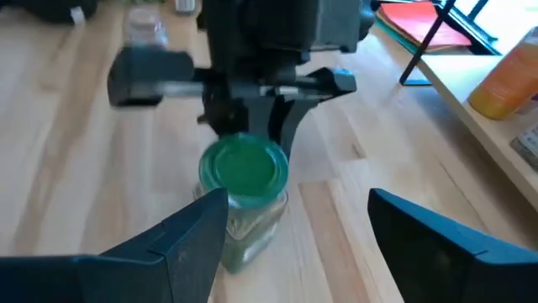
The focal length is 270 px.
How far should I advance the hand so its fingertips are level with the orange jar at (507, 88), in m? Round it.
0.19 m
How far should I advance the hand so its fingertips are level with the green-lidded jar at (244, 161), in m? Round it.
0.06 m
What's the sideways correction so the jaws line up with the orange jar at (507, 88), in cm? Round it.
23 cm right
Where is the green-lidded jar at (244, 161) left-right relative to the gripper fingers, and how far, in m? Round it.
0.03 m left
